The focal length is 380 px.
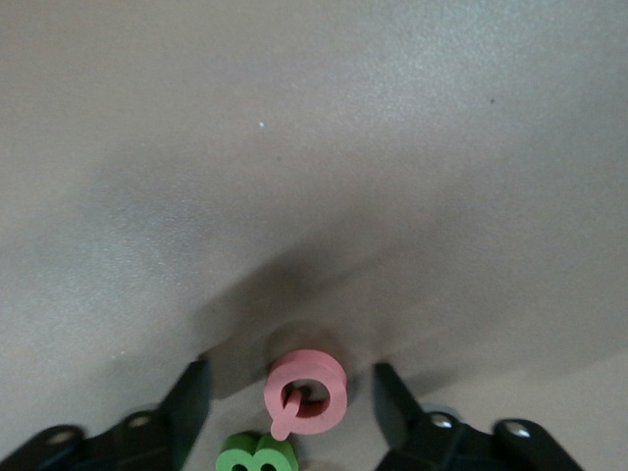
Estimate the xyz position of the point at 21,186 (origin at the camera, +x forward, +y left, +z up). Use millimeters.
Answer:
(140, 110, 19)

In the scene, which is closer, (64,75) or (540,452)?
(540,452)

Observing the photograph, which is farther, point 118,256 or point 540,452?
point 118,256

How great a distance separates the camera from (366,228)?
0.439ft

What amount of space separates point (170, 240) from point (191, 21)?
75 mm

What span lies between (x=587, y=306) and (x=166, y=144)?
160 millimetres

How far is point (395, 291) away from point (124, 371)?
116mm

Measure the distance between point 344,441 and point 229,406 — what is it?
50 millimetres

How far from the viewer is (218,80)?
126 millimetres

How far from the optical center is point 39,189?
140 mm

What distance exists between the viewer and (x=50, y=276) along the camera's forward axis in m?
0.15

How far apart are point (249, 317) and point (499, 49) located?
12.5 cm

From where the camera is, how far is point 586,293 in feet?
0.44

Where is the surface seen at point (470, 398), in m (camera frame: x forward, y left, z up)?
(0.147, -0.060, -0.063)

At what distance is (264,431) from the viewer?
15.8cm

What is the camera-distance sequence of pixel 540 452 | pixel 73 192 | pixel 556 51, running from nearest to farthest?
pixel 540 452 < pixel 556 51 < pixel 73 192

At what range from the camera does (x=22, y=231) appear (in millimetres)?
144

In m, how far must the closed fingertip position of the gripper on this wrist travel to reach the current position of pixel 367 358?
0.04

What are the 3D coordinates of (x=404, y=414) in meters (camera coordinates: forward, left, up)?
(0.112, -0.026, -0.053)

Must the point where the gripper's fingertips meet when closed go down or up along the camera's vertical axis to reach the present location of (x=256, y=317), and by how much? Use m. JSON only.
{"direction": "up", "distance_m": 0.029}

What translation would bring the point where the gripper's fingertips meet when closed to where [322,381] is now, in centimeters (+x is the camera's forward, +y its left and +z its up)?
(-2.0, -1.3, 0.5)

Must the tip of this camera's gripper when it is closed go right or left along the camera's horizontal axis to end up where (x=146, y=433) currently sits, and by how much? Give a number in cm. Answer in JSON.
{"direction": "left", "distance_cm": 3.6}

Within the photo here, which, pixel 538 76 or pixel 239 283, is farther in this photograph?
pixel 239 283

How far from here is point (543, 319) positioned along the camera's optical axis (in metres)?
0.14

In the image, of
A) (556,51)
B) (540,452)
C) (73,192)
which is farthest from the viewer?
(73,192)

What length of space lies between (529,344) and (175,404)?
0.415ft

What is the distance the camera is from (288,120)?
0.417 ft
